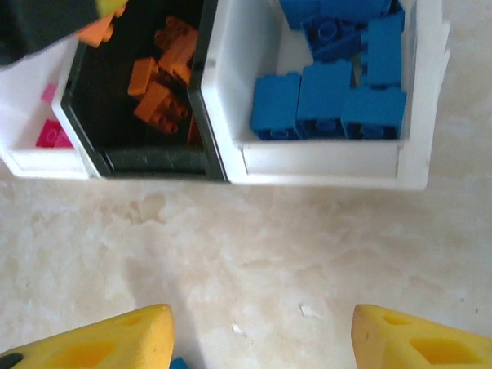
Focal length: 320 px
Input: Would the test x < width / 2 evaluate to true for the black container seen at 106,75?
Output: yes
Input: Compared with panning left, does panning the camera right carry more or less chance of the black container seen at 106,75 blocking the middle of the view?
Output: less
